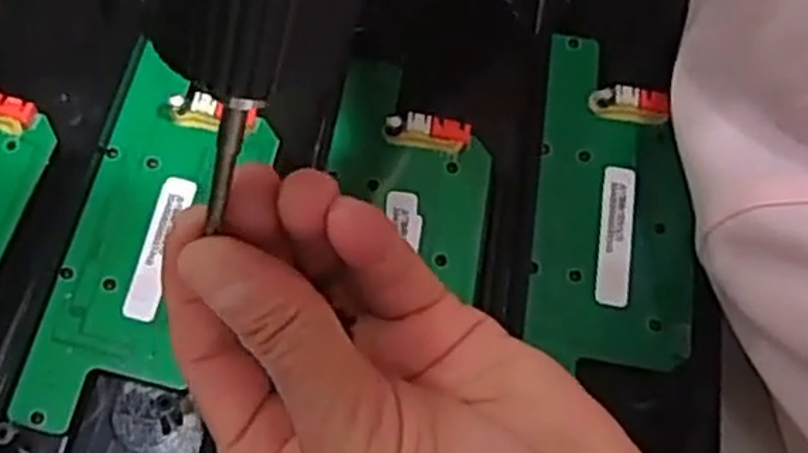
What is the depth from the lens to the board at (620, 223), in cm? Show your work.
Edges: (596, 40), (568, 371)
True size across the line of sight ≈ 11.1 cm
Size in the image = √((596 - 568)² + (371 - 40)²) = 332 px
Focal length ≈ 870 px
Distance = focal length × true size / size in the image = 870 × 11.1 / 332 = 29.1 cm
